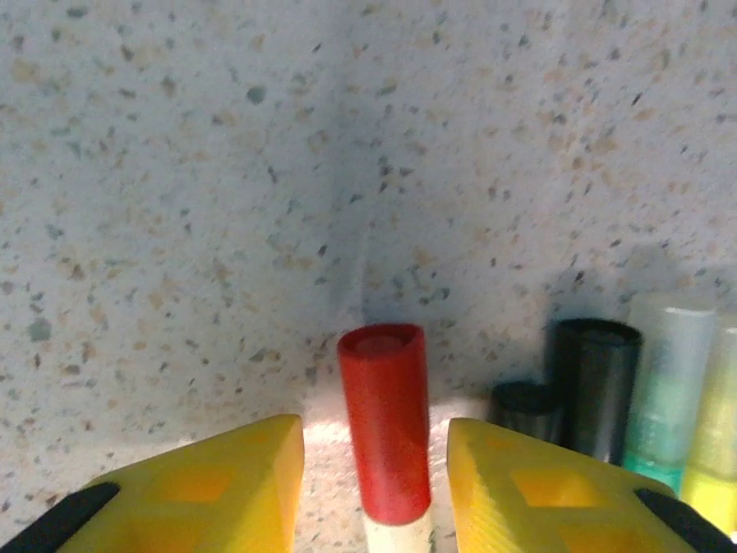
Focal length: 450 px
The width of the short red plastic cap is 0.6 in.
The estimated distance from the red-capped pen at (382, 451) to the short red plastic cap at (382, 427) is 0.2 in.
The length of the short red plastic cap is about 1.6 in.
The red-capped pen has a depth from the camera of 3.4 in.
